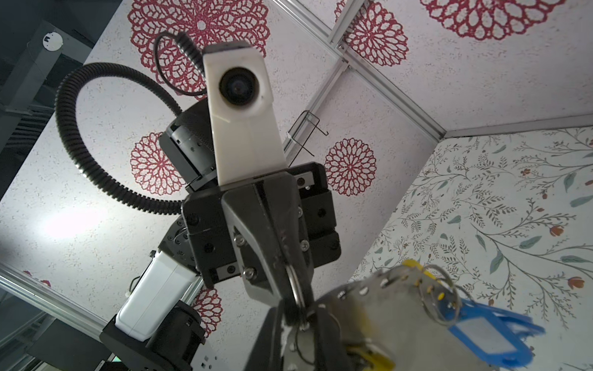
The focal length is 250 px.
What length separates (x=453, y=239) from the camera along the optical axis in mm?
500

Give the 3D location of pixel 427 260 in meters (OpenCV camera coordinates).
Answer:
(0.276, 0.147, 0.529)

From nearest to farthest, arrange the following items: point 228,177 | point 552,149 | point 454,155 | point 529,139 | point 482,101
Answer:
point 228,177, point 552,149, point 529,139, point 482,101, point 454,155

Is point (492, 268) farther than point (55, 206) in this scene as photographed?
No

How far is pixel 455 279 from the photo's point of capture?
44.9 cm

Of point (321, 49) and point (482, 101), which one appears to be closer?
point (482, 101)

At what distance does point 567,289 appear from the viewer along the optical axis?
0.311 meters

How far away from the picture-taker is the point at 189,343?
15.68 inches

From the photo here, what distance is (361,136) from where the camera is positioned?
2.550ft

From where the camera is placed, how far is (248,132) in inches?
6.01

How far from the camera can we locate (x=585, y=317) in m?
0.284

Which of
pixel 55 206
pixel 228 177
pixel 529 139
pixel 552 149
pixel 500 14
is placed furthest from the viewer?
pixel 55 206

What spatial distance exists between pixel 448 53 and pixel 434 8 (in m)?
0.103

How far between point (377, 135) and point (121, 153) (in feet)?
2.481

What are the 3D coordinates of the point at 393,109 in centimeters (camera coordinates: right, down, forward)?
(30.6, -22.4, 77.8)

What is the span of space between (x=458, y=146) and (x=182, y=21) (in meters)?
0.807

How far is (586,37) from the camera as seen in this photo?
0.337 m

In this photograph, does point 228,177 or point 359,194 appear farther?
point 359,194

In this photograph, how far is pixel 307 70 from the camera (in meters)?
0.735

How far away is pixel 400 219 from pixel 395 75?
377mm

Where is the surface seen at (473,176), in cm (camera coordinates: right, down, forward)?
(38.7, -1.9, 54.6)

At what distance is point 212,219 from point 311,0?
682 millimetres

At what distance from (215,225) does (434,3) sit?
523 millimetres
